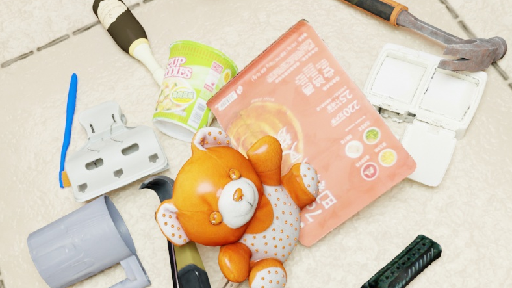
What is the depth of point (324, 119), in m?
0.674
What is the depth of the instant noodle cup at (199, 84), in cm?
78.6
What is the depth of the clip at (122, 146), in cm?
79.0
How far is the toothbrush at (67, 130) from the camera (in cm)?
83.1
